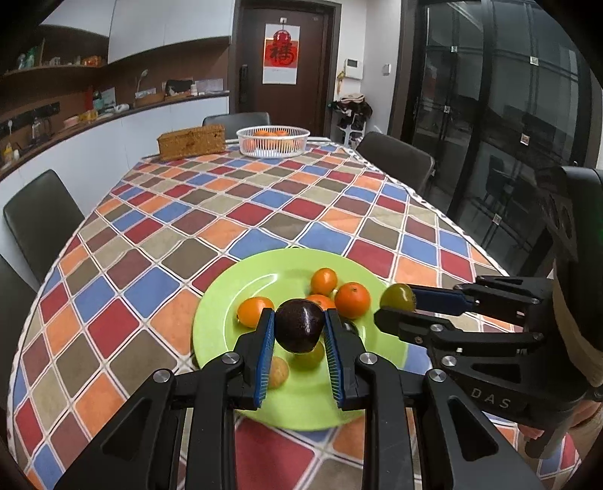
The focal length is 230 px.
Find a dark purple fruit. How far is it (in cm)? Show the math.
Location: (299, 326)
Opposite edges: (299, 298), (299, 353)
Size in pixels = 353 − 298 = 55 px
True size ≈ 2.8 cm
Depth = focal length × true size ÷ size in pixels = 230 × 2.8 ÷ 55 = 11.7 cm
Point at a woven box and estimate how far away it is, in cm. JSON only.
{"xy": [192, 141], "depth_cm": 68.8}
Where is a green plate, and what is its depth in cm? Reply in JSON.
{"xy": [241, 286], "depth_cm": 25.7}
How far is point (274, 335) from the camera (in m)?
0.113
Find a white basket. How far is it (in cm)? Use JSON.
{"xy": [273, 141], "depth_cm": 67.0}
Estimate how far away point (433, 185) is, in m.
1.454
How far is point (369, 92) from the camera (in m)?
1.678
